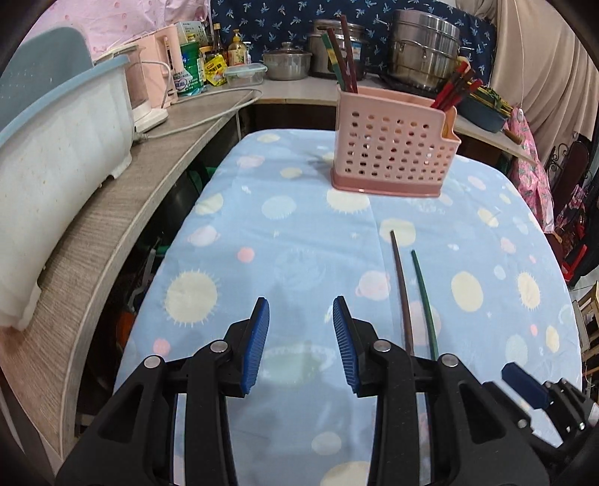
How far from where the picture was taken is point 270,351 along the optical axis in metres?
0.19

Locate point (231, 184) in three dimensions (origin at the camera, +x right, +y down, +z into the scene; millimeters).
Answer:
(-106, -90, 335)

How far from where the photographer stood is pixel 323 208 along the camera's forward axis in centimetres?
30.0

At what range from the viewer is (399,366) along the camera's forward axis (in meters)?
0.06

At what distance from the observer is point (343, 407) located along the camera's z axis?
155 mm

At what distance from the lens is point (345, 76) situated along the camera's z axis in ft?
0.68

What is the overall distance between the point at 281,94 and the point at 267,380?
2.203 feet

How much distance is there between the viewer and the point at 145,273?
0.41 meters

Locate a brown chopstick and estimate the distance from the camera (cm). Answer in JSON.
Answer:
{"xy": [401, 288], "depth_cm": 22.4}

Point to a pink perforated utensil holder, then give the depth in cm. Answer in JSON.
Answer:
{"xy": [393, 150], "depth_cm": 27.2}

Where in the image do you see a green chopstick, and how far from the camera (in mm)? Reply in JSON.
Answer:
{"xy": [424, 299], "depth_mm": 215}

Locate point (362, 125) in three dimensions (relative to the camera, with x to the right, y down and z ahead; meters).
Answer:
(0.077, -0.144, 0.250)

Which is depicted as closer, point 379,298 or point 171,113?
point 379,298

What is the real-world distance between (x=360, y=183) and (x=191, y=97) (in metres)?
0.54

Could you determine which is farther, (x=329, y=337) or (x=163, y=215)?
(x=163, y=215)

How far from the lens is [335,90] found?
0.60 meters

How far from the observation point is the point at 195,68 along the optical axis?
53.3cm

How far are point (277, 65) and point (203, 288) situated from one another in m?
0.80

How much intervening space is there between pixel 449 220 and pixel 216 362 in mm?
344

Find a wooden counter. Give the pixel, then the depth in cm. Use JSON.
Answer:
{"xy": [124, 194], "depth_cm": 23.2}

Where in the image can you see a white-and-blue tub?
[56,157]

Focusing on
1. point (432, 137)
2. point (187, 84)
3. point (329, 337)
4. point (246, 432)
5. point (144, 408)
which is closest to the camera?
point (144, 408)
